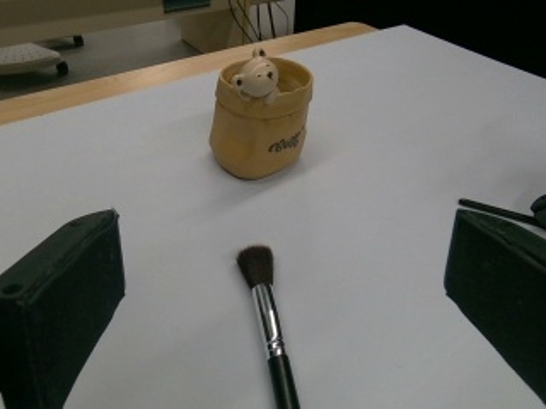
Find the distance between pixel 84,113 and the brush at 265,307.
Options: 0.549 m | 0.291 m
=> 0.291 m
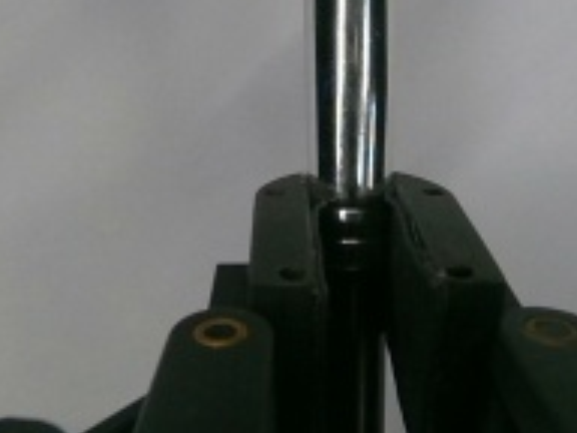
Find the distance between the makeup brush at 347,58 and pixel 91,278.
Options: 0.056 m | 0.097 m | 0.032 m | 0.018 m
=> 0.097 m
